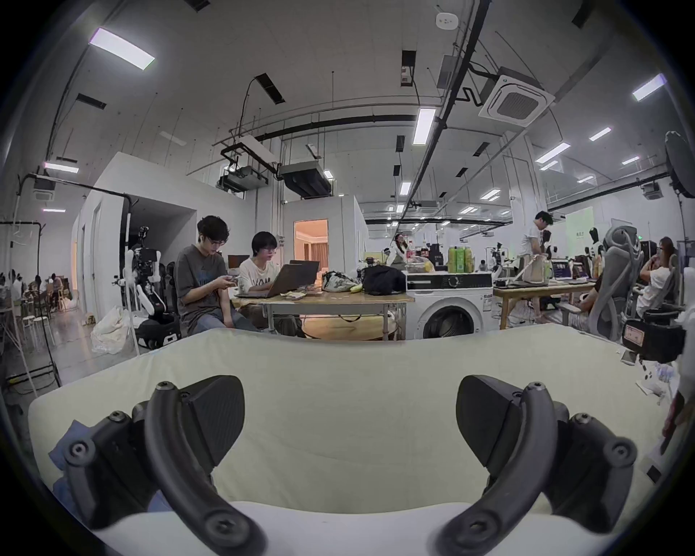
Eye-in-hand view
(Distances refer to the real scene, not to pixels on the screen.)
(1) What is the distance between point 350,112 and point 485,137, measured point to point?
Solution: 462 cm
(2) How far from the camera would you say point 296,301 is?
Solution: 102 cm
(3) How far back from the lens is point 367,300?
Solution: 100 cm
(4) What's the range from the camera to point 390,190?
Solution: 784 cm
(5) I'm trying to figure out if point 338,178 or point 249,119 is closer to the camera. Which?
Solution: point 249,119
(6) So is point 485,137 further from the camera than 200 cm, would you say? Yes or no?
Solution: yes
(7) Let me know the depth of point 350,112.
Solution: 400 cm
